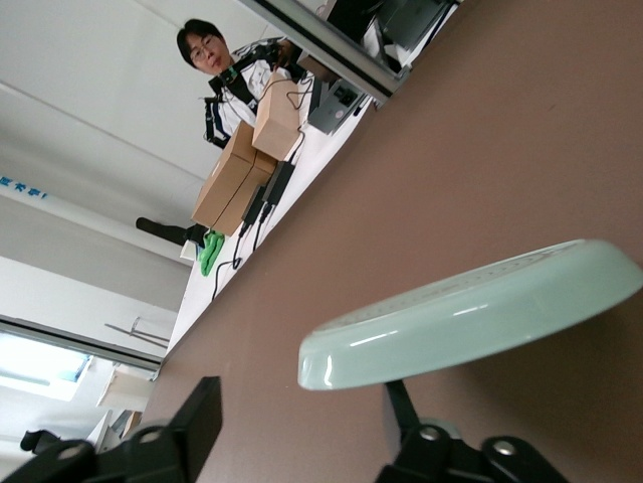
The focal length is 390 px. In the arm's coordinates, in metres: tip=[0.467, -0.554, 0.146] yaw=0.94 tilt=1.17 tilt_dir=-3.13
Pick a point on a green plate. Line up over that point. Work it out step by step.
Green plate: at (483, 312)
Going straight down, the gripper lands at: (307, 395)
Offset right in the image ≈ 0.078 m
Offset up in the image ≈ 0.006 m
Image right, in the arm's axes = (cos(yaw), sin(yaw)) = (cos(0.94), sin(0.94)) = (0.590, 0.808)
Image up, in the arm's axes = (-sin(yaw), cos(yaw)) = (-0.808, 0.590)
Move = offset right · image right + offset up · image up = 0.078 · (0.590, 0.808) + 0.006 · (-0.808, 0.590) = (0.041, 0.067) m
New position = tip + move = (0.467, -0.554) + (0.041, 0.067) = (0.508, -0.487) m
Length of the move = √(0.041² + 0.067²) = 0.079 m
Lined up before moving (within 0.02 m)? 0.079 ≥ 0.02, so no
